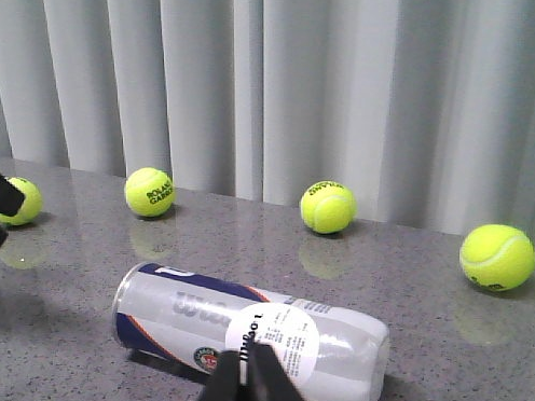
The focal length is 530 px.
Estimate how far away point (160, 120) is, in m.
0.840
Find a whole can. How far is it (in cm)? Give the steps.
Position in the image: (183, 317)
Endpoints: (114, 297), (384, 374)
Apparent size = √((384 - 114)² + (374 - 297)²) = 281 px
True size ≈ 21.5 cm
Depth = focal length × true size / apparent size = 530 × 21.5 / 281 = 40.6 cm
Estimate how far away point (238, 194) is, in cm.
82.0
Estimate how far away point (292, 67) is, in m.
0.696
